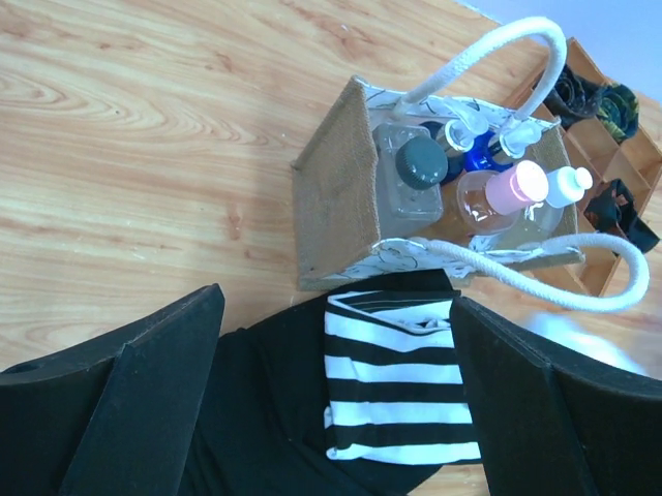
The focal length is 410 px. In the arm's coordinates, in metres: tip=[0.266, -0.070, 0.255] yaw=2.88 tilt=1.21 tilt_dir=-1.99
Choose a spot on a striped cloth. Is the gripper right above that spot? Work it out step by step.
Striped cloth: at (398, 408)
Going straight down, the gripper lands at: (237, 343)
Offset right in the picture ≈ 0.154 m
Offset up in the picture ≈ -0.053 m
Picture right, in the arm's axes = (cos(yaw), sin(yaw)) = (cos(2.88), sin(2.88)) = (-0.966, 0.259)
Picture up, in the arm's axes = (-sin(yaw), cos(yaw)) = (-0.259, -0.966)
Move = offset right × picture right + offset up × picture up = 0.154 × (-0.966, 0.259) + (-0.053) × (-0.259, -0.966) = (-0.135, 0.091) m
New position = tip + move = (0.266, -0.070) + (-0.135, 0.091) = (0.131, 0.021) m
Length of the move = √((-0.135)² + 0.091²) = 0.163 m
Lined up (within 0.02 m)? 0.163 ≥ 0.02, so no
